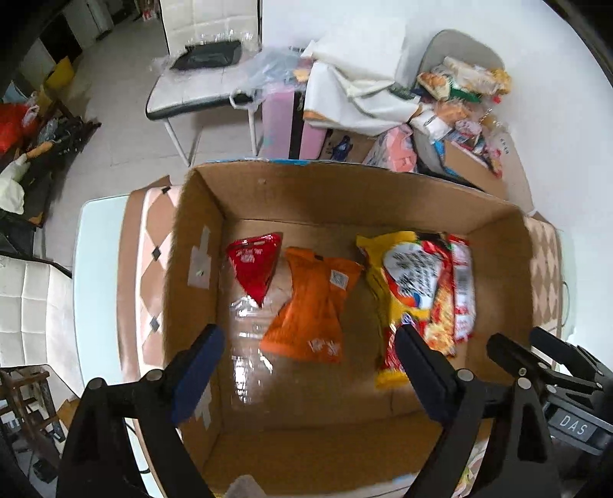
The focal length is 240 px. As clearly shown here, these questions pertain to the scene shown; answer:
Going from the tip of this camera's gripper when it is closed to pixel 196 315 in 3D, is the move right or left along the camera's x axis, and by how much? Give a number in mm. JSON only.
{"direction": "left", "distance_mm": 88}

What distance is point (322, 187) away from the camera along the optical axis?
0.562 ft

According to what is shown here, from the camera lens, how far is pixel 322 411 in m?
0.22

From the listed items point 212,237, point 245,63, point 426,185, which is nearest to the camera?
point 426,185

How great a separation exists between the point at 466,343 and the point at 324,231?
9.54 inches

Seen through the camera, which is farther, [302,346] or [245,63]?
[245,63]

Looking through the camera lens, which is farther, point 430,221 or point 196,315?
point 430,221

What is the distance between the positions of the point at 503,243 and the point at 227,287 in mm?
312

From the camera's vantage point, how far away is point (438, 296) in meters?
0.21

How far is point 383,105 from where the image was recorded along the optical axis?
1.985 feet

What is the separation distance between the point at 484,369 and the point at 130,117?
1.81 meters

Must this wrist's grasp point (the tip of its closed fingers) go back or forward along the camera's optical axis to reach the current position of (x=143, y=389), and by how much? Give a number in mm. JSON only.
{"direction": "back", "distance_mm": 75}

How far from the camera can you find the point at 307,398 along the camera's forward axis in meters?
0.22

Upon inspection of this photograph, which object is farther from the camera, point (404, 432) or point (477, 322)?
point (477, 322)

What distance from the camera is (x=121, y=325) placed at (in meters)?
0.21

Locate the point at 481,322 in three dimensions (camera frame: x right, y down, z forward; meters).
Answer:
(0.220, 0.080, 0.233)

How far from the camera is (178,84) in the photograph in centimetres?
56.1

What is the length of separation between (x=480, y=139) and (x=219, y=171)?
3.111ft

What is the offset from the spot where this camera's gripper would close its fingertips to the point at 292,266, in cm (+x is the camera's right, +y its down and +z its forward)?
(-1.4, -2.8, 7.8)

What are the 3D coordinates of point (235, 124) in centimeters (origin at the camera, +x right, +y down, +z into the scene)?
(-36.5, -68.2, 101.0)

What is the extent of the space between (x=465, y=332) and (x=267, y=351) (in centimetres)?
23.3

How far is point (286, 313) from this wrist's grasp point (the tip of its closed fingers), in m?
0.08

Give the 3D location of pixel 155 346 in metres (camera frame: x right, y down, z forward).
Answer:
(-0.173, 0.099, 0.214)

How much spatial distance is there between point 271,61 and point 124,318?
0.72 m

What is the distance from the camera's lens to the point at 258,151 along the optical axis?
1.00 metres

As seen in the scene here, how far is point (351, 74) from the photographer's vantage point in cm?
54.9

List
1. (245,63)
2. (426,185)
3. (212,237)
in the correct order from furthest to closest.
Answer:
(245,63)
(212,237)
(426,185)
